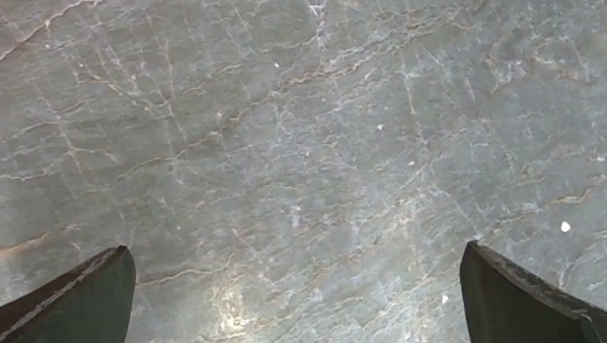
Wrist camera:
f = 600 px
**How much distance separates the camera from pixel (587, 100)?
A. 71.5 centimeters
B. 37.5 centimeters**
B.

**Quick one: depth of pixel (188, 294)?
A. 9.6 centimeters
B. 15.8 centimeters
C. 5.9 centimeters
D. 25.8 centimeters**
D.

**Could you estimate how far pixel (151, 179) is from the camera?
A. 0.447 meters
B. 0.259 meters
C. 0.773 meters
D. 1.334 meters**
B.

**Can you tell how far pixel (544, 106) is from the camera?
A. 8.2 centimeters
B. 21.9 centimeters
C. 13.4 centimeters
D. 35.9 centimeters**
D.

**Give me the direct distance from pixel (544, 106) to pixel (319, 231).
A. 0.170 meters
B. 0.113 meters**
A.

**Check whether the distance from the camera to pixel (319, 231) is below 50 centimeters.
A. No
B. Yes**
B.

